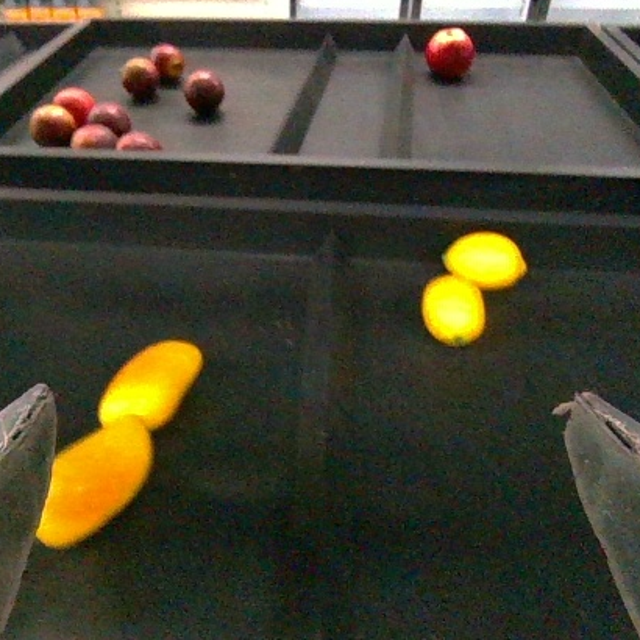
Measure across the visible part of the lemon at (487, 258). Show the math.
True size ≈ 8.8 cm
Endpoints: (455, 243), (522, 276)
Size in pixels = √((522 − 455)² + (276 − 243)²) = 75 px
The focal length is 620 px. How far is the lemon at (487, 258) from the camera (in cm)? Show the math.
Depth = focal length × true size ÷ size in pixels = 620 × 8.8 ÷ 75 = 72.7 cm
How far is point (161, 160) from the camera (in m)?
0.917
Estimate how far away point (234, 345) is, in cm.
68.8
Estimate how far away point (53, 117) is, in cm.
108.3
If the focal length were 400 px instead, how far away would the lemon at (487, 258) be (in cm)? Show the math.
Depth = focal length × true size ÷ size in pixels = 400 × 8.8 ÷ 75 = 46.9 cm
